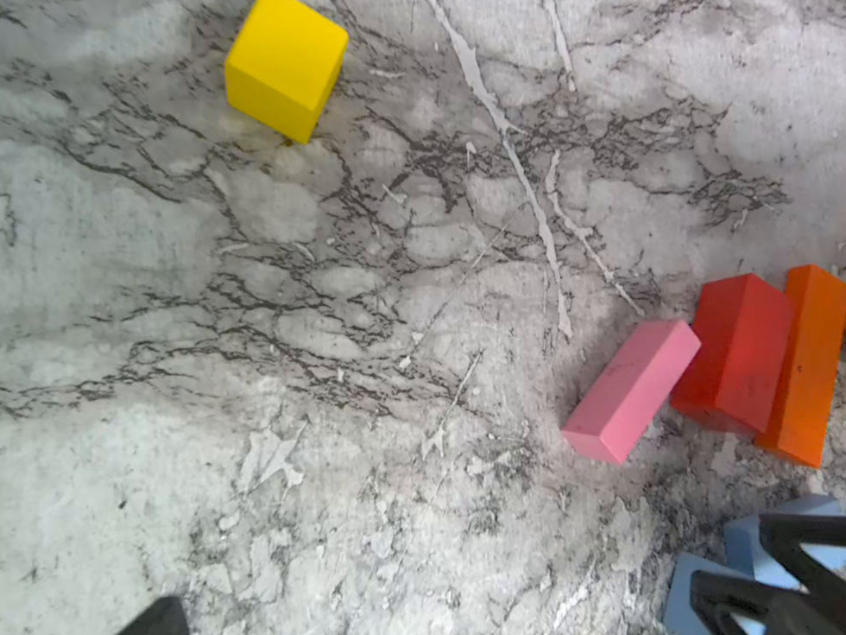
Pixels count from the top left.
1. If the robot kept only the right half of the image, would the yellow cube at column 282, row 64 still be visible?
No.
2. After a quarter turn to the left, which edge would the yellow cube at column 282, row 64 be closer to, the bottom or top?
Bottom.
